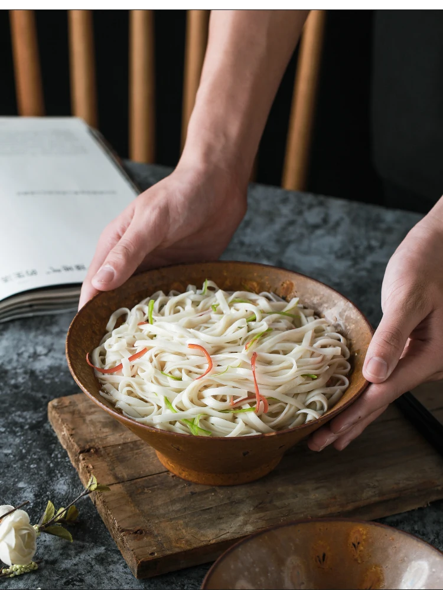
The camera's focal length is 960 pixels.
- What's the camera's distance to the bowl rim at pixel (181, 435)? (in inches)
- around 22.4 inches
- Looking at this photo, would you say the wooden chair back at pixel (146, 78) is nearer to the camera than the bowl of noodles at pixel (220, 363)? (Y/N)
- N
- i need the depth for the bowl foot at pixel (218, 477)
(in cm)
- around 63.2 centimeters
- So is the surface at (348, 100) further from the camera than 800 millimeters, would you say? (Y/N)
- Y
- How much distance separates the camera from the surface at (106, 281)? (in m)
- around 0.697 meters
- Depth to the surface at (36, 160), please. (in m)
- around 1.021 meters
